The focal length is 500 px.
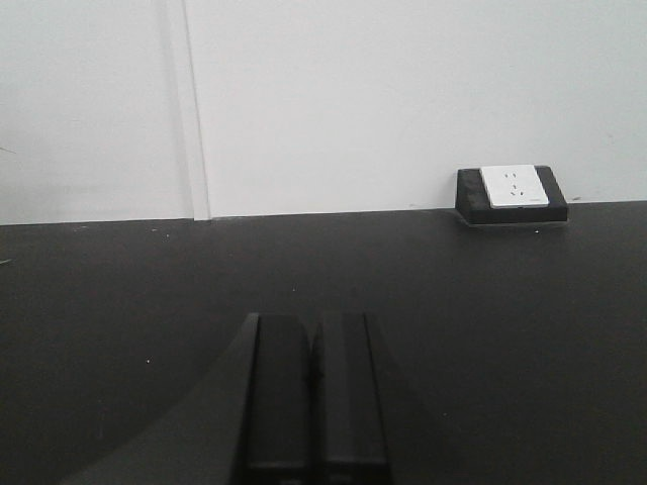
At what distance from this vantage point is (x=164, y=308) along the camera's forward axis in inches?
21.14

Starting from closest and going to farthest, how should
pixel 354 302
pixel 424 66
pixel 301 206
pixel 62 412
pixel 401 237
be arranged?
pixel 62 412 < pixel 354 302 < pixel 401 237 < pixel 424 66 < pixel 301 206

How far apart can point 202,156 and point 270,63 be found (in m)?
0.181

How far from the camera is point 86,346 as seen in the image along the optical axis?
47.3cm

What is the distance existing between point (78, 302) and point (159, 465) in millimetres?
550

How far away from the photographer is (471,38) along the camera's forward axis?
29.36 inches

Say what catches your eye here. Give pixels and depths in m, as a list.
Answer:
- box (514, 192): 0.756 m

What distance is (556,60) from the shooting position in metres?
0.755

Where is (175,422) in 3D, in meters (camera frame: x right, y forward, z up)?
(-0.021, 0.078, -0.031)

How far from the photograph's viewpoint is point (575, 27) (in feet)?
2.429

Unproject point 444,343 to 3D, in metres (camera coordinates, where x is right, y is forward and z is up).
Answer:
(0.118, 0.454, -0.111)

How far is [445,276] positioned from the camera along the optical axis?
1.922 ft

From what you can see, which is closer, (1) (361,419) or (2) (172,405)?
(1) (361,419)

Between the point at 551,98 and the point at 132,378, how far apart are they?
702 millimetres

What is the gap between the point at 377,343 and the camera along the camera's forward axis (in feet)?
0.343

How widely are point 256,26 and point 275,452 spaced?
0.742 meters

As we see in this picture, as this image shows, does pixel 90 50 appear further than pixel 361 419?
Yes

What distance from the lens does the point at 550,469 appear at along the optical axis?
1.033 feet
